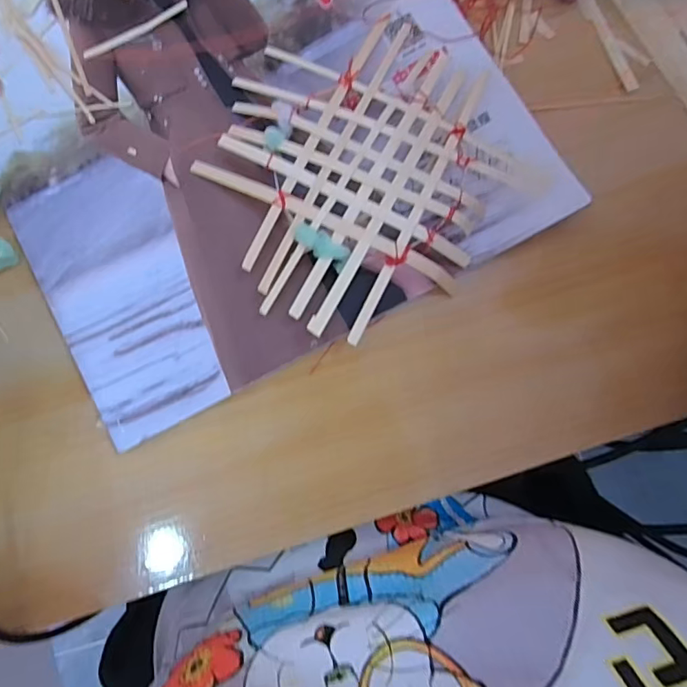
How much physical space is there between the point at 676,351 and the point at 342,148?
203mm

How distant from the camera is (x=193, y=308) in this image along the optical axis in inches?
10.36

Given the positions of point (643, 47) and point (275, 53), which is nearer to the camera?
point (275, 53)

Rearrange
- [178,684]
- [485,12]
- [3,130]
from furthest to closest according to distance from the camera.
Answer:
[485,12]
[3,130]
[178,684]

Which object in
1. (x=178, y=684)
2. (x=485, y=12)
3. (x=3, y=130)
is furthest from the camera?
(x=485, y=12)

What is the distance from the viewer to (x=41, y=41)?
0.837ft

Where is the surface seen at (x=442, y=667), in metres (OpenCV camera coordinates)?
(0.033, 0.119, 0.200)

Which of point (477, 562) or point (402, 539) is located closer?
point (477, 562)

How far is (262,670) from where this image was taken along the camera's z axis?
0.671ft

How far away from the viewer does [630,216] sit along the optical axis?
0.995 ft

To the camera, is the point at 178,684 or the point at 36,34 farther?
the point at 36,34

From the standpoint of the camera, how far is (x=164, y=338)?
261 mm

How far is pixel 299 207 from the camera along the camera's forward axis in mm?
257

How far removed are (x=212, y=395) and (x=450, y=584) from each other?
0.463ft

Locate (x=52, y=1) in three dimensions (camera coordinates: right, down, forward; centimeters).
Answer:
(-17.6, -20.7, 25.7)

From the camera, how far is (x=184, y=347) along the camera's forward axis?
0.858 ft

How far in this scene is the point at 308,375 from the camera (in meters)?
0.274

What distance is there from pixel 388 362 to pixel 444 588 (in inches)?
4.50

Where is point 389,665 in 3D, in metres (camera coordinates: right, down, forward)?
(0.015, 0.122, 0.202)

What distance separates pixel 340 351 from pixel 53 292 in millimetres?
164

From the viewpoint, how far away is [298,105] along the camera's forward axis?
0.261m

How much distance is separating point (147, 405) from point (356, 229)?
0.146 meters

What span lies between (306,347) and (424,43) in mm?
189
